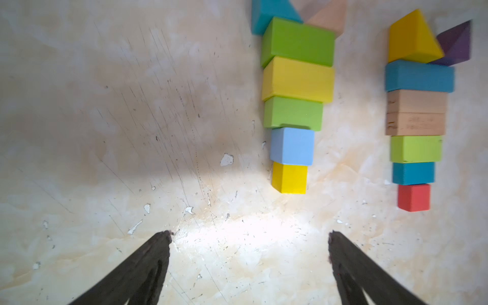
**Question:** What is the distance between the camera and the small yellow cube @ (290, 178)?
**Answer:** 15.2 cm

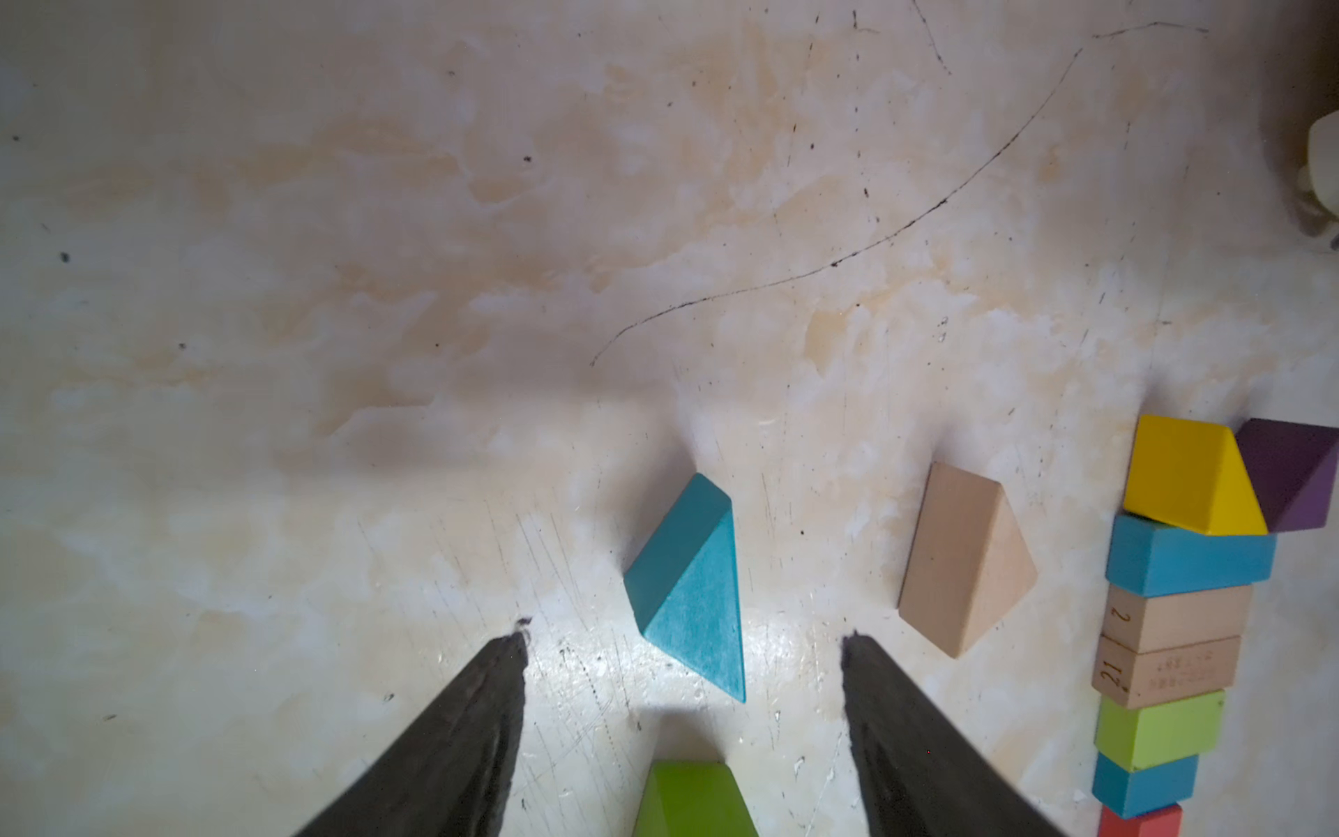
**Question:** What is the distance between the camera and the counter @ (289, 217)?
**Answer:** 11.2 cm

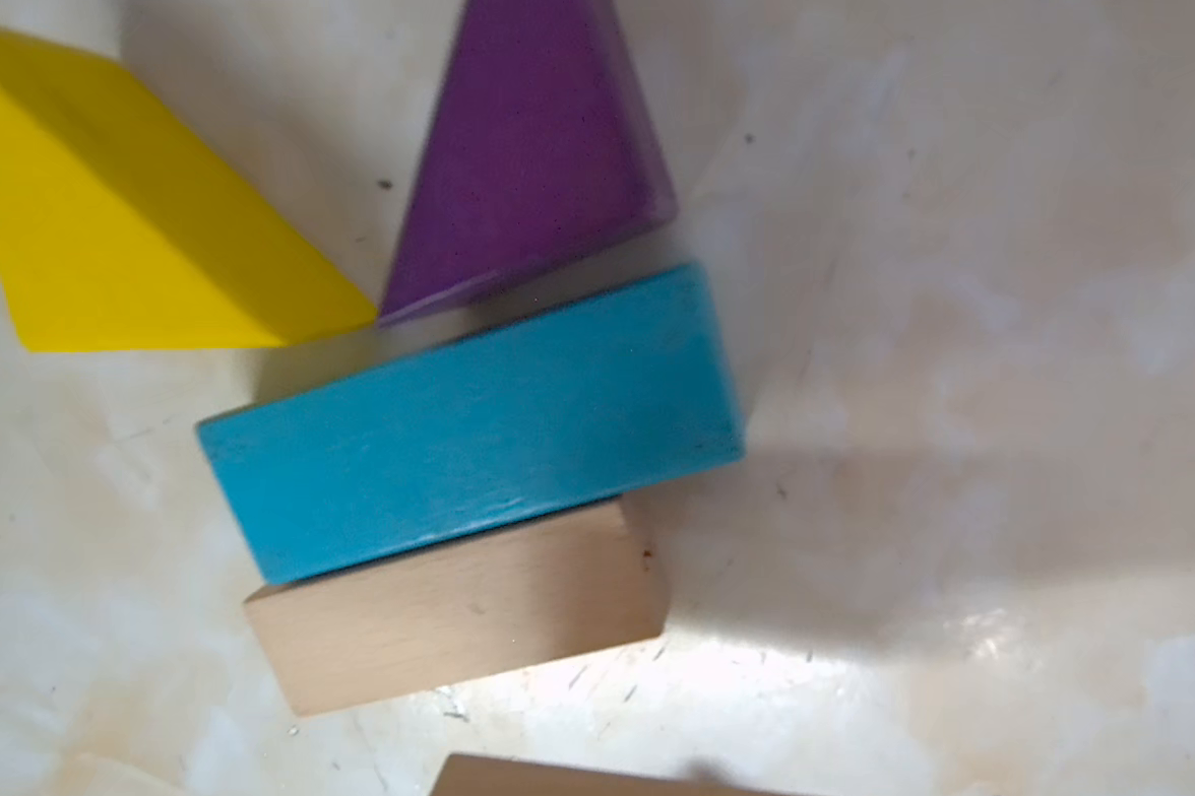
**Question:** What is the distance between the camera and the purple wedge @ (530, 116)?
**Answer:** 8.6 cm

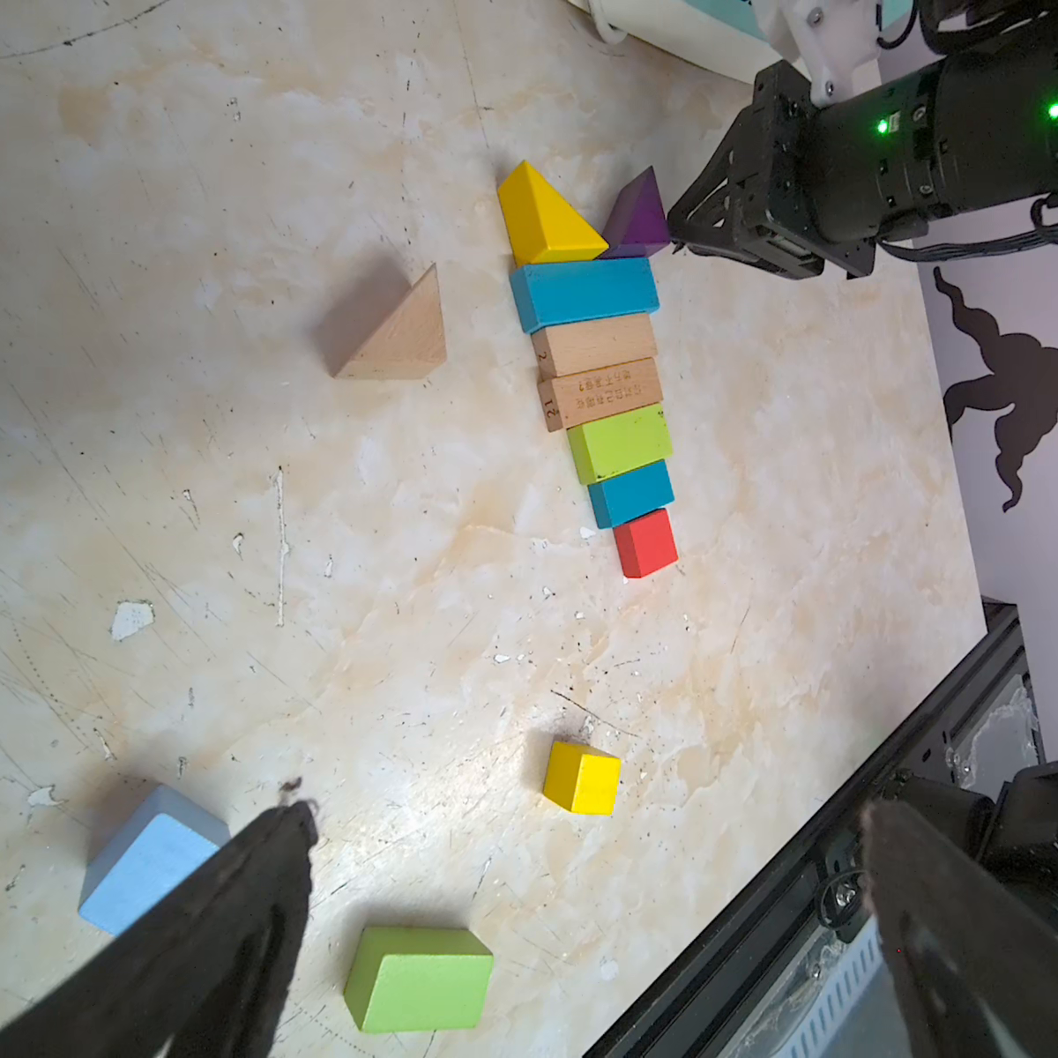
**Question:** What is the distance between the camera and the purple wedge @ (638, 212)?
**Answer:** 32.6 cm

